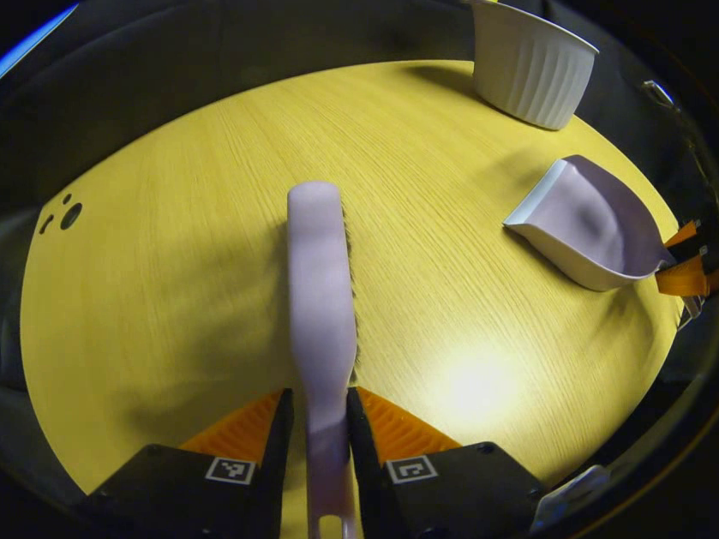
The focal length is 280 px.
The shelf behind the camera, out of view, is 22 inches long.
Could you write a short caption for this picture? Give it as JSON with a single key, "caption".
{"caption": "A gripper holds a pale purple brush above a yellow wood-grain table, with a dustpan and a white container nearby."}
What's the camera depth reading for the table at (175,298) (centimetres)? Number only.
19.2
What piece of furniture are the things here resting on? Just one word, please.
Table
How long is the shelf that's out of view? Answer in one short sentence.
The shelf is 22 inches long.
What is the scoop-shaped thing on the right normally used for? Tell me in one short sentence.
It is normally used for collecting swept-up dust and crumbs.
